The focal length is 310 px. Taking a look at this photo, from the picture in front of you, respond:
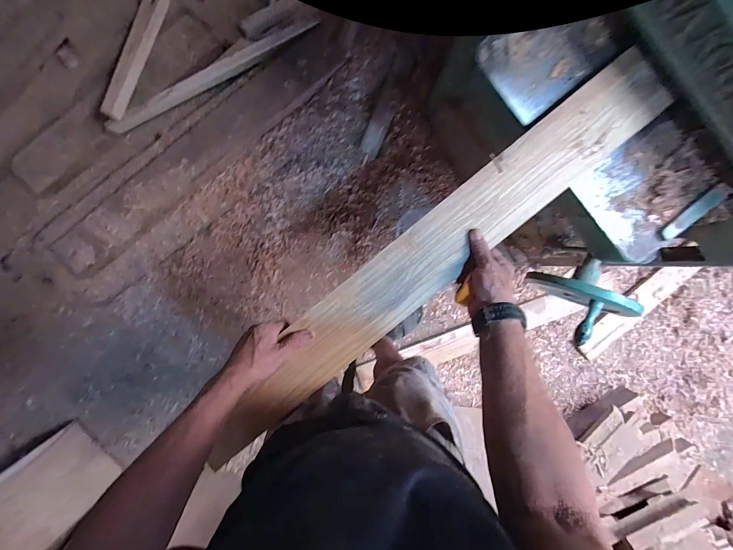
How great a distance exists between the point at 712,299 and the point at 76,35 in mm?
2530

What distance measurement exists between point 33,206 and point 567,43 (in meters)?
1.653

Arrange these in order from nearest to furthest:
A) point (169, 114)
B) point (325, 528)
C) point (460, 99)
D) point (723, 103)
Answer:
point (325, 528) → point (723, 103) → point (460, 99) → point (169, 114)

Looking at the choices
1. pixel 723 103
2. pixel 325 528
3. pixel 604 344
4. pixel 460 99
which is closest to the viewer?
pixel 325 528

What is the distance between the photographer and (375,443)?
323 millimetres

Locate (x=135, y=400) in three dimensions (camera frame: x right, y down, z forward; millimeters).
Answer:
(-890, 483, 1198)

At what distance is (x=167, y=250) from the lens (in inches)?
45.41

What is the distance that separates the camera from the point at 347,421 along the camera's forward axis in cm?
42.7

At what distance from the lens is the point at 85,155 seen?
113.6 cm

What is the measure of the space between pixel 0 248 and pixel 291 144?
45.02 inches

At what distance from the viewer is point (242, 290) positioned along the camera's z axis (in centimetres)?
121.7

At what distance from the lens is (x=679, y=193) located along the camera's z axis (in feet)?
1.695

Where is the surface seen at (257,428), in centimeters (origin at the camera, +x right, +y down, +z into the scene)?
(-18.3, 25.8, 52.1)

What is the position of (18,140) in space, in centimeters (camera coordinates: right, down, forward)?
(-120.1, -46.6, 107.4)

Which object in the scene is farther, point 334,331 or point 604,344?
point 604,344

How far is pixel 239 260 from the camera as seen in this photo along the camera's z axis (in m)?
1.235

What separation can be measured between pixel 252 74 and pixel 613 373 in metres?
1.811

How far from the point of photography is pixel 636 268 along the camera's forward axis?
1.252 m

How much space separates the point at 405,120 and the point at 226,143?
25.30 inches

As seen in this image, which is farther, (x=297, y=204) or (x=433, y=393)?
(x=297, y=204)

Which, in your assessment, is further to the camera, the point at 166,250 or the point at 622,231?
the point at 166,250

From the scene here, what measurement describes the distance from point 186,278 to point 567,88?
4.181 ft

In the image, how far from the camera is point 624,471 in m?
1.103
